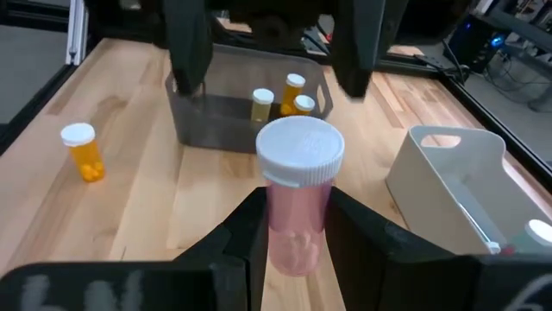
Query: Is the surface at 240,251 further away from the camera than the surface at 493,104? Write 1 for yes and 0 for no.
Result: 0
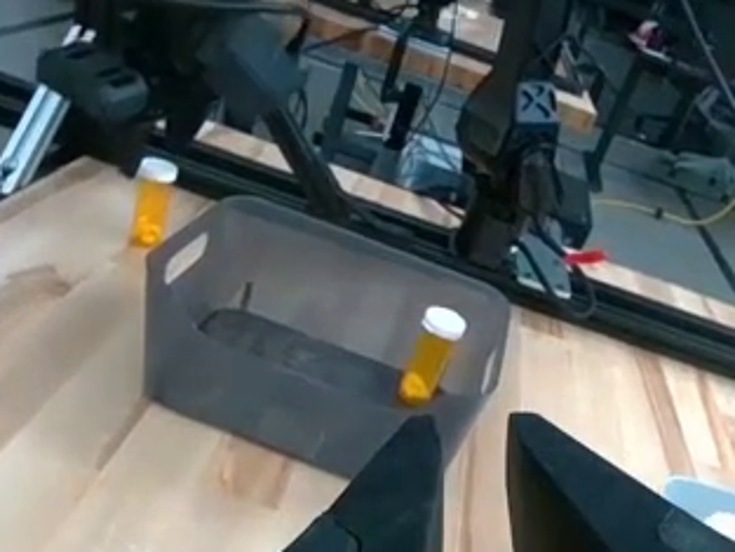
Query: Is the surface at 73,482 further away from the camera than the surface at 76,66? Write 1 for yes and 0 for no.
Result: 0
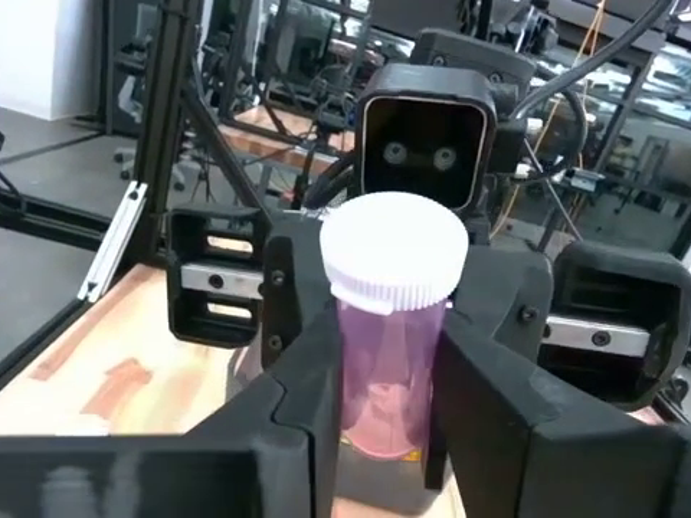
Query: Is the surface at 681,26 further away from the camera than the surface at 446,147? Write 1 for yes and 0 for no.
Result: 1
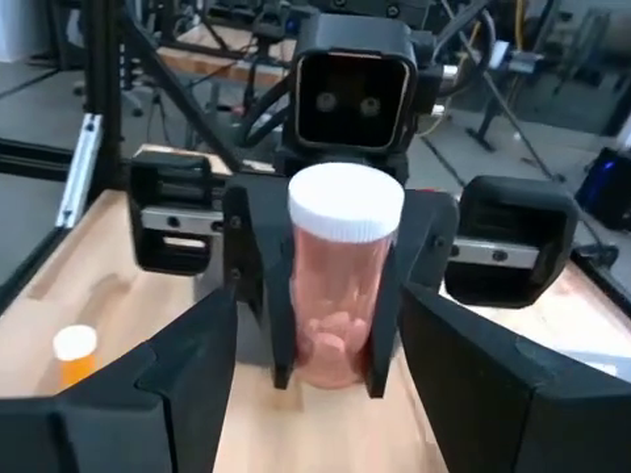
Query: Is the surface at 49,40 further away from the camera than the surface at 266,260? Write 1 for yes and 0 for no.
Result: 1
